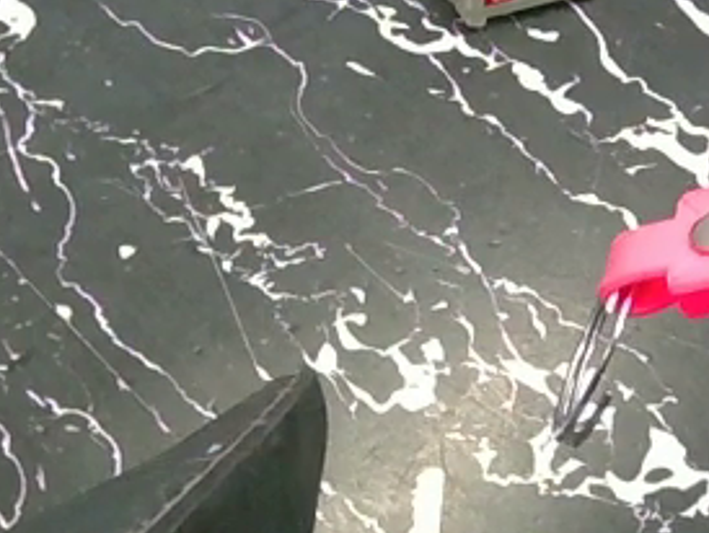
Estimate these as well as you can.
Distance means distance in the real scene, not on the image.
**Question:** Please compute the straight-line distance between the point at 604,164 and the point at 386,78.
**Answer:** ~8.3 cm

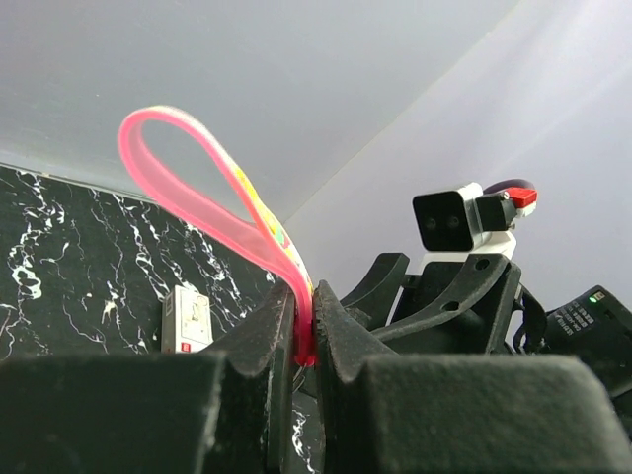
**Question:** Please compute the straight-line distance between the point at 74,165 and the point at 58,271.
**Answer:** ~19.8 cm

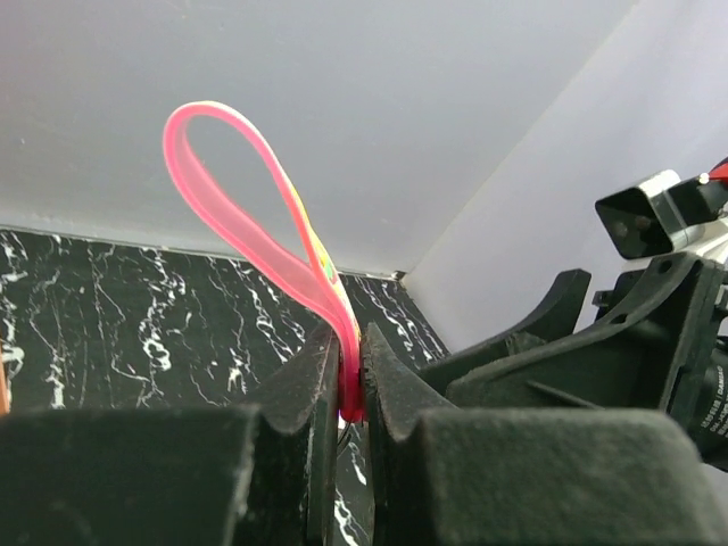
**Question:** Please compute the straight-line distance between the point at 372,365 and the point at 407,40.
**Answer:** ~61.0 cm

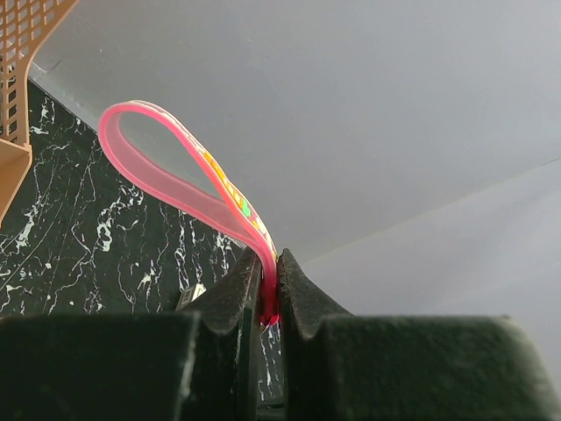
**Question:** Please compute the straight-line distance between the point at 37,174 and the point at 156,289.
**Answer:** ~22.3 cm

